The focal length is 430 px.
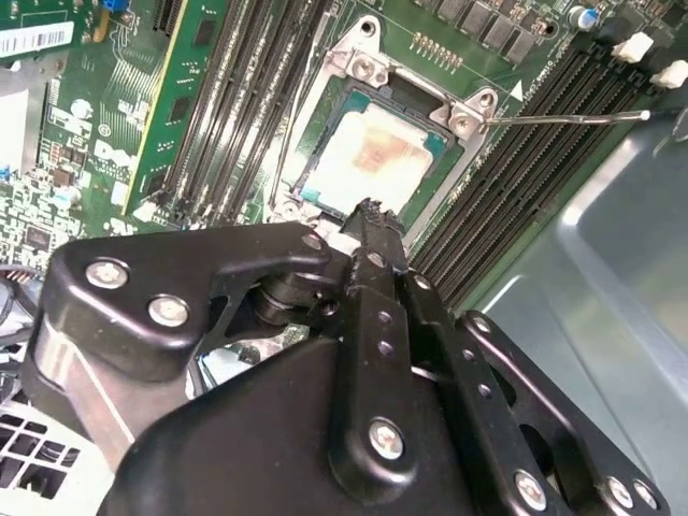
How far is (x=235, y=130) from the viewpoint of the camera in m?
0.182

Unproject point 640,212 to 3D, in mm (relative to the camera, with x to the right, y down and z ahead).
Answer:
(119, -17, 168)

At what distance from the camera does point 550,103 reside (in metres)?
0.174

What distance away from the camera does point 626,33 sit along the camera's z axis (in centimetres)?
14.6

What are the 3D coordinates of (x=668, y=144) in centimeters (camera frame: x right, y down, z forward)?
(13.0, -4.4, 16.8)

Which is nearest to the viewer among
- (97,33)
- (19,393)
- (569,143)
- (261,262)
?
(261,262)

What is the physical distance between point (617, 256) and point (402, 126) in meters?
0.100

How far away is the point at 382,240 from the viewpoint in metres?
0.145

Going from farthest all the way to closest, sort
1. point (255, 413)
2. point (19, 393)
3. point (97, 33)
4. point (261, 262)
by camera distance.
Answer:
point (19, 393)
point (97, 33)
point (261, 262)
point (255, 413)

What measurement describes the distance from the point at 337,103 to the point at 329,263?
0.088m

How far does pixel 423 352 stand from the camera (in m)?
0.102

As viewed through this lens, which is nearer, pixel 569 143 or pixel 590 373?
pixel 590 373

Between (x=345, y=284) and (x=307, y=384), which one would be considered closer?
(x=307, y=384)

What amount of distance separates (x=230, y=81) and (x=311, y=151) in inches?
1.69

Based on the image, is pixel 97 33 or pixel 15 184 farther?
pixel 15 184

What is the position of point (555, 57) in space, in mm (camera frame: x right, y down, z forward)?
(84, -78, 166)

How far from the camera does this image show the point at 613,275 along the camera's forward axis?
0.165 meters

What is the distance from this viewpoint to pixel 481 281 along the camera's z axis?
0.224 m

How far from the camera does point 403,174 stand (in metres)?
0.185

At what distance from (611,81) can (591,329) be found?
9.8cm

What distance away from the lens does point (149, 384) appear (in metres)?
0.066

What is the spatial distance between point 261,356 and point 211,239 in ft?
0.586

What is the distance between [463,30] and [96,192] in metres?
0.177
